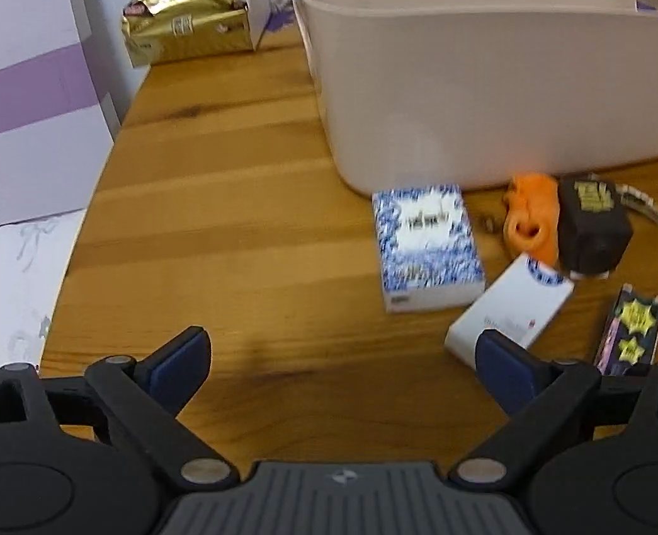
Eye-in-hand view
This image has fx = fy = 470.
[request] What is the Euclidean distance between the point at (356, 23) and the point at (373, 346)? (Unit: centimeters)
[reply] 14.0 centimeters.
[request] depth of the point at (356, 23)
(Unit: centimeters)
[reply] 17.1 centimeters.
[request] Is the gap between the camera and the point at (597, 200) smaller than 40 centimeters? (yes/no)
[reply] Yes.
